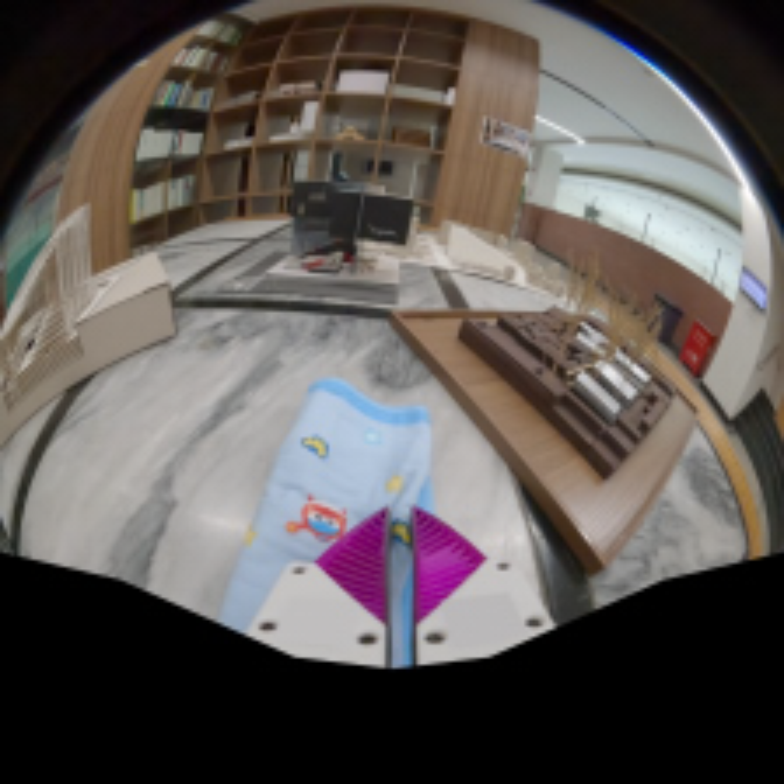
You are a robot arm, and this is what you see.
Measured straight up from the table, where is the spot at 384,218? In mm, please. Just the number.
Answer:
144
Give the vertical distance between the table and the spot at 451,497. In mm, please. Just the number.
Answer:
0
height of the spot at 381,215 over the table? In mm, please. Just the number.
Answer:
150
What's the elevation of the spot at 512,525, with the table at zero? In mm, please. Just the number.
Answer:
0
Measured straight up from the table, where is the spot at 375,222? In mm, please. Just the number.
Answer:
136
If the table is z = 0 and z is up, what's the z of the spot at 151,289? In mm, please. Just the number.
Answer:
83
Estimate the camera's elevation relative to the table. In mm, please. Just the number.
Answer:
208
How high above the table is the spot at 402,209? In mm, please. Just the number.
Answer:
168
